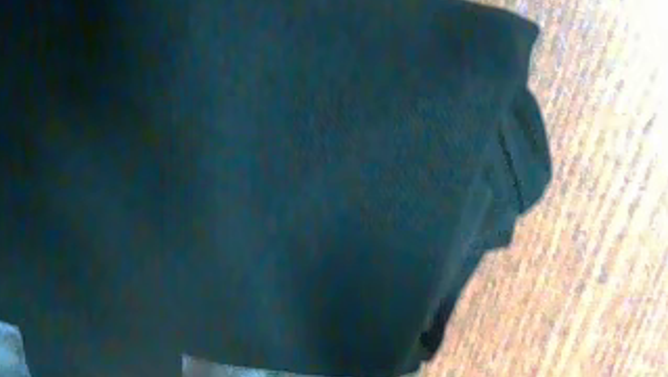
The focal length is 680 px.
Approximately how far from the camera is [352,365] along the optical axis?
0.421 ft

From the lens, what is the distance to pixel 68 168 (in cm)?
13.0

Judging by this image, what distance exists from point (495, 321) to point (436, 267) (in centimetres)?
6.0

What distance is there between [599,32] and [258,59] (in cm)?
7.9

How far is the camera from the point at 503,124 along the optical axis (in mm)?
123

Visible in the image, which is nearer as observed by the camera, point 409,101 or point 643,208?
point 409,101

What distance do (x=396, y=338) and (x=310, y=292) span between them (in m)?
0.019

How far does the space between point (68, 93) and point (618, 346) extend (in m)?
0.140

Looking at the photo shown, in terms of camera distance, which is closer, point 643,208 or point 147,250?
point 147,250

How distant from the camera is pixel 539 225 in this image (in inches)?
6.54

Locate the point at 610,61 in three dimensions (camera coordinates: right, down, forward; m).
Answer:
(0.061, -0.028, 0.154)

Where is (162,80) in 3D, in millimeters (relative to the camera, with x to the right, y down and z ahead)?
(-32, -20, 126)

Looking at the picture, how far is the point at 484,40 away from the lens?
0.121m

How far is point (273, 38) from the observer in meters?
0.123

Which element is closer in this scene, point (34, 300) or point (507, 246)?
point (34, 300)

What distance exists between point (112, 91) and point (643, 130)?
11.5 cm

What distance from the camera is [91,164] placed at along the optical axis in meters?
0.129

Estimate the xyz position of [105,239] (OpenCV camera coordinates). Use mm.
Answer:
(-45, 10, 129)

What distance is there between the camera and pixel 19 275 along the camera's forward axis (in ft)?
0.442

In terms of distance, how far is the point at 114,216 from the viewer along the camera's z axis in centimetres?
12.9
